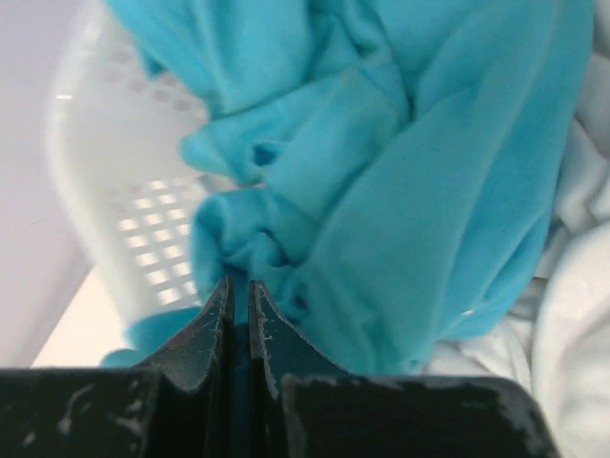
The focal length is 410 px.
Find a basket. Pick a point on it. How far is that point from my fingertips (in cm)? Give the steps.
Where the fingertips would meet: pixel (244, 288), depth ~ 14.9 cm
Basket: pixel (122, 118), depth ~ 20.7 cm
Forward = object depth - fingertip depth = 20.7 - 14.9 = 5.8 cm
Right of the fingertips ~ -6.3 cm
Down from the fingertips ~ -7.7 cm
Total distance = sqrt(forward**2 + right**2 + down**2) = sqrt(5.8**2 + (-6.3)**2 + (-7.7)**2) = 11.5 cm
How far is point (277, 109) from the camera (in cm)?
18.6
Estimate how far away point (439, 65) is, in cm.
14.2
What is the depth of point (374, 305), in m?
0.134
